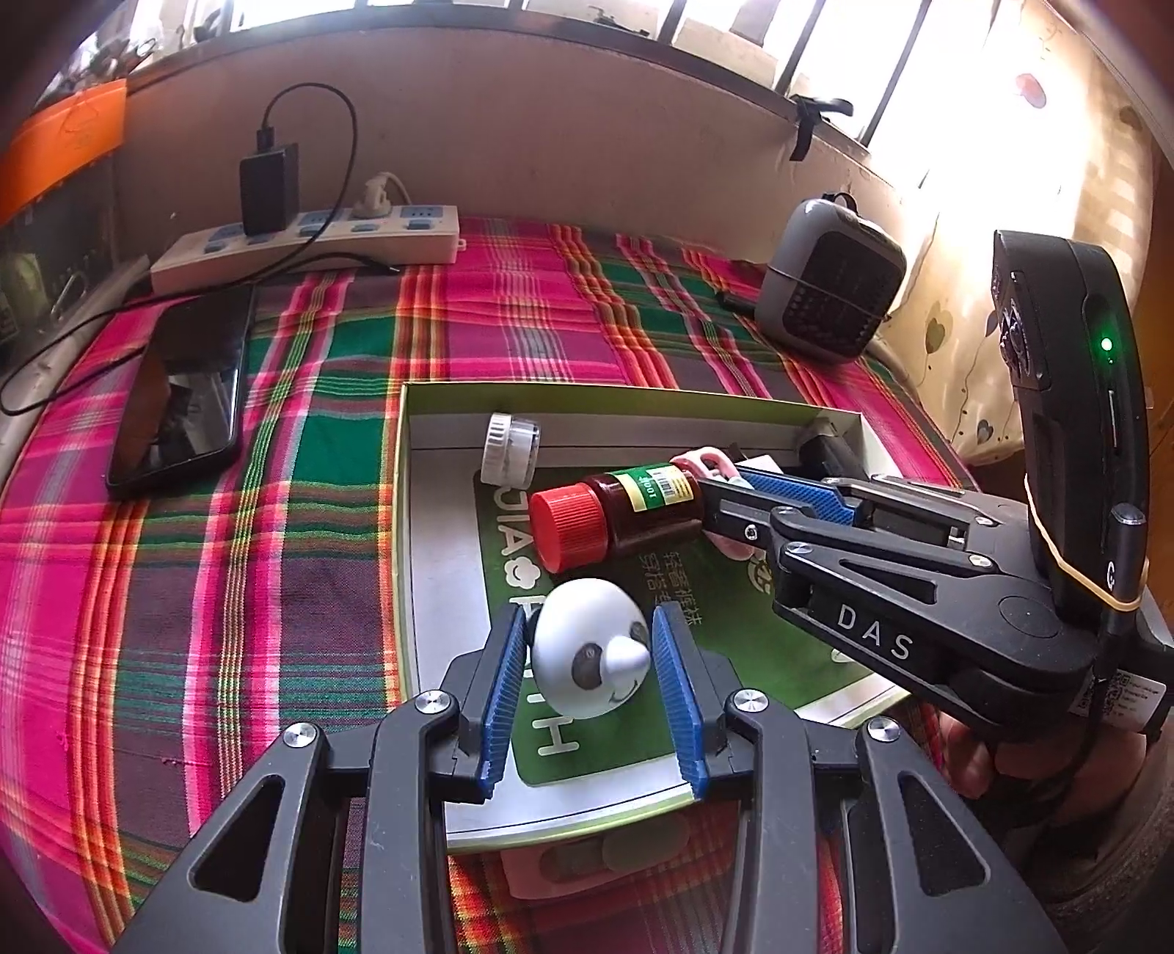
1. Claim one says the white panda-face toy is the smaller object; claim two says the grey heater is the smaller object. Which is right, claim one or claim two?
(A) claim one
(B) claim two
A
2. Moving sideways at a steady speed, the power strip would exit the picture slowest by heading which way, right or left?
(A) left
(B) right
B
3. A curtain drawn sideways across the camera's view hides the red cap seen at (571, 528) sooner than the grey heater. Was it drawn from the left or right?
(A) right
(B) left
B
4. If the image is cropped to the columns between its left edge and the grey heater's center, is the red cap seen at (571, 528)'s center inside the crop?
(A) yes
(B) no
A
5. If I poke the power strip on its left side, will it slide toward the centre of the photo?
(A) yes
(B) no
A
